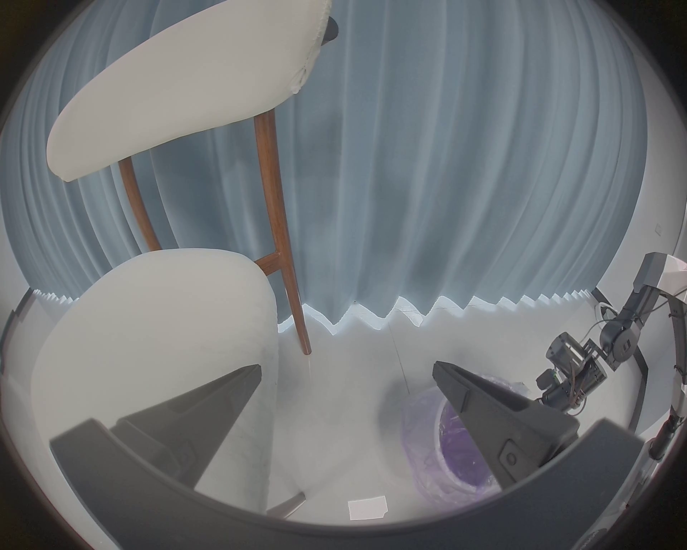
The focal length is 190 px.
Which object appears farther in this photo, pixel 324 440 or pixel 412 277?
pixel 412 277

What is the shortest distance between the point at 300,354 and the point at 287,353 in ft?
0.162

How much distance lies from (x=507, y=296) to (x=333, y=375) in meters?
0.899

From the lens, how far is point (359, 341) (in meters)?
0.692

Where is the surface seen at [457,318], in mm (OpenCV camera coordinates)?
(519, 194, 755)

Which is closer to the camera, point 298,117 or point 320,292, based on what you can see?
point 298,117

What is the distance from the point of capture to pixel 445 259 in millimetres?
592

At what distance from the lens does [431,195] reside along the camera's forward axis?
1.371 ft

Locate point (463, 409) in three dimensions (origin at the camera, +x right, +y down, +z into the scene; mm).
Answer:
(54, 60, 63)

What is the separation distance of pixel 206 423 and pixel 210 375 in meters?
0.077

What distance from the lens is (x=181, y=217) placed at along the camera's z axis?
342mm

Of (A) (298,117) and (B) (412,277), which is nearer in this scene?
(A) (298,117)

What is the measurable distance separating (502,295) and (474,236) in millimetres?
491

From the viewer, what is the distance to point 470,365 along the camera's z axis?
576 millimetres

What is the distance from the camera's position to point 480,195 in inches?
16.77

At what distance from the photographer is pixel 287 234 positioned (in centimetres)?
29.9

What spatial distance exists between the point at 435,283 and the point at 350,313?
0.365 m

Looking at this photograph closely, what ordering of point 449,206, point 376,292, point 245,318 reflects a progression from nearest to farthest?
1. point 245,318
2. point 449,206
3. point 376,292

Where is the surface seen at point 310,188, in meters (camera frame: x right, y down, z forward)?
(-0.079, -0.207, 0.408)

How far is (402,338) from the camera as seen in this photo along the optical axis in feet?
2.282

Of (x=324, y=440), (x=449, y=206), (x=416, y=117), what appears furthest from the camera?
(x=449, y=206)

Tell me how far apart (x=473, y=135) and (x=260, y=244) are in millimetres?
610

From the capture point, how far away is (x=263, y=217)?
0.383 m
